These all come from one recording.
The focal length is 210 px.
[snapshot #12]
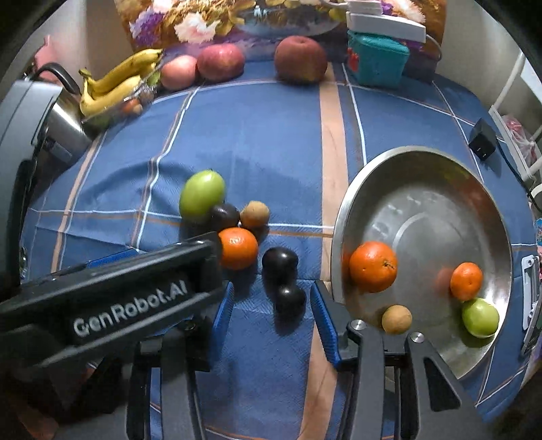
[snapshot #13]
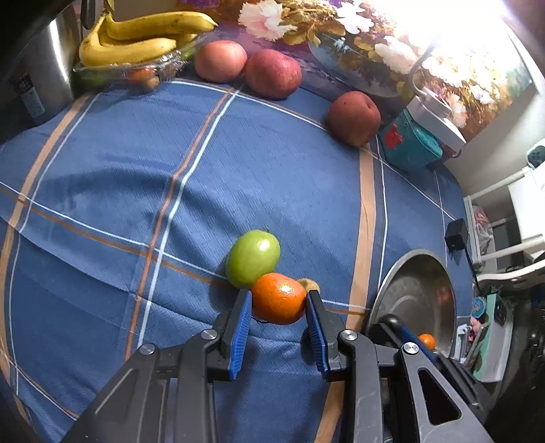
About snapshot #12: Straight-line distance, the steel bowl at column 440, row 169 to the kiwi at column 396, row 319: 16 centimetres.
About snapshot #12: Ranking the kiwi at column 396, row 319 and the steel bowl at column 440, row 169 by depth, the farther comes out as the steel bowl.
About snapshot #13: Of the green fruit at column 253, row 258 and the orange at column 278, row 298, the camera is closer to the orange.
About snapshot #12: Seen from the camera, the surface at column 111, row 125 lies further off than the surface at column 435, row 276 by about 13 centimetres.
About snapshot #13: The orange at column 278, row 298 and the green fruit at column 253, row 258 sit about 5 centimetres from each other.
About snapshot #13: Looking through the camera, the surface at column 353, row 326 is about 20 centimetres away.
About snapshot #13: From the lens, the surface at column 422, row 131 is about 23 centimetres away.
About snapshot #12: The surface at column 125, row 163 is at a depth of 24 centimetres.
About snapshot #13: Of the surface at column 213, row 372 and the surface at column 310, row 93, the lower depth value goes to the surface at column 213, row 372.
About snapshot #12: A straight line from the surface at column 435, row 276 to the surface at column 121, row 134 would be 49 centimetres long.
